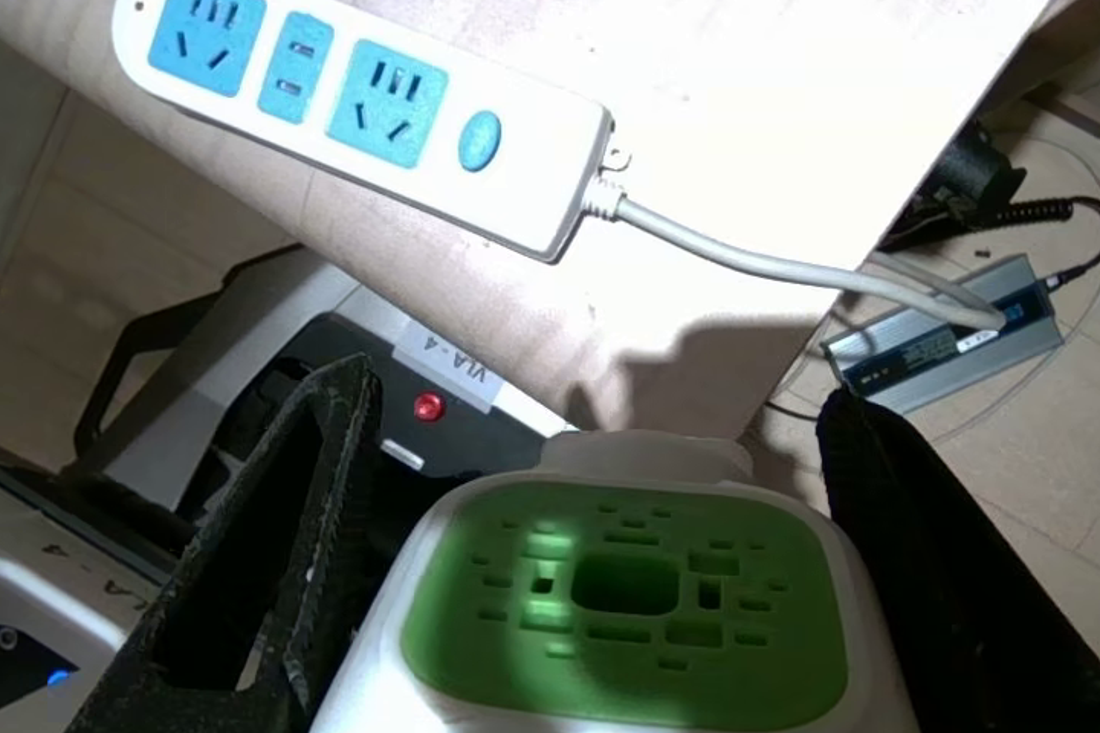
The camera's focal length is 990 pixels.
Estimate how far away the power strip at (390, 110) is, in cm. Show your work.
Real size ≈ 18.3 cm
Opposite edges: (117, 1), (586, 188)
Apparent size = sqrt((586 - 117)^2 + (188 - 1)^2) = 505 px
Depth = focal length * real size / apparent size = 990 * 18.3 / 505 = 35.9 cm
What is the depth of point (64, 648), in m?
0.389
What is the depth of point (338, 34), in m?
0.331
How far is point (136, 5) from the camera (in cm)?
35.1
